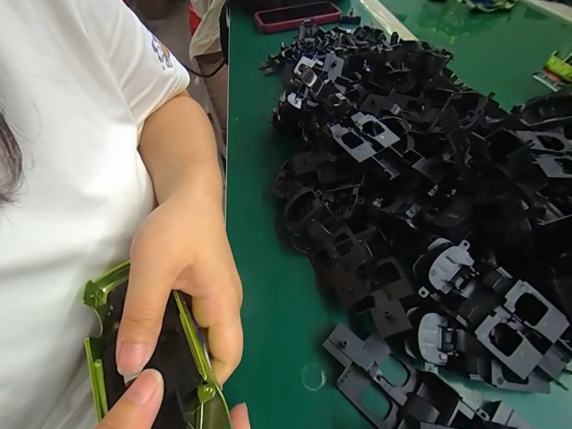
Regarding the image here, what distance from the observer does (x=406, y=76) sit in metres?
0.268

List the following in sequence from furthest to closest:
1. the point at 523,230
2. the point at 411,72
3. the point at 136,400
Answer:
the point at 411,72, the point at 523,230, the point at 136,400

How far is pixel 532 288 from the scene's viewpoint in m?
0.149

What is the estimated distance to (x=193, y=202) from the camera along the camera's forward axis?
0.572 feet

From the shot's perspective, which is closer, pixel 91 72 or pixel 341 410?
pixel 341 410

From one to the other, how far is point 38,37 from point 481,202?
290 mm

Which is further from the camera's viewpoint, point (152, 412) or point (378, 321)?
point (378, 321)

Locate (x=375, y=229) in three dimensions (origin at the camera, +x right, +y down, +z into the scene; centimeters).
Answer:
(7.1, 1.2, 20.7)

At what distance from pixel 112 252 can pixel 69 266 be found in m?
0.025

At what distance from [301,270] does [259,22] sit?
0.514m

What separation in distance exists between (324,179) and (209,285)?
14.1 cm

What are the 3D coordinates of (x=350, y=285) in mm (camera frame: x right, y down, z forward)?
(45, 50, 184)

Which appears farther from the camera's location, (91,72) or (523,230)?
(91,72)

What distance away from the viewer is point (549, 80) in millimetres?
331

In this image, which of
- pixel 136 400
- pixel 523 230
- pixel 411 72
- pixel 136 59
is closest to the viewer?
pixel 136 400

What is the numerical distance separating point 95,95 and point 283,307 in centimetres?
21.3

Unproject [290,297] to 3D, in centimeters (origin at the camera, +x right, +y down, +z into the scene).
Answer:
(0.3, 6.6, 20.8)

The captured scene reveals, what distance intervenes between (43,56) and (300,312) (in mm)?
237

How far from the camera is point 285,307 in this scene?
203 mm

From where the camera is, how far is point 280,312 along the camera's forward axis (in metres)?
0.200

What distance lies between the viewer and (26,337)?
15.7cm

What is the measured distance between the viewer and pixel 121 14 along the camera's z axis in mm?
210

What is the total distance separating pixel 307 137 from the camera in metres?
0.257
